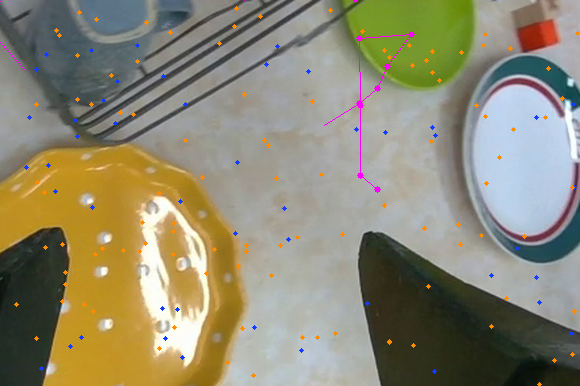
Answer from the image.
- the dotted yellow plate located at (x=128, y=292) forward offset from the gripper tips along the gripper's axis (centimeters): 10.0
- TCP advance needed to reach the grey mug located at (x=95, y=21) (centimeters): 14.7
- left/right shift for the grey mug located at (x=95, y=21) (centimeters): left 5.4
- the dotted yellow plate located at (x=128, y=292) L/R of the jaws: left
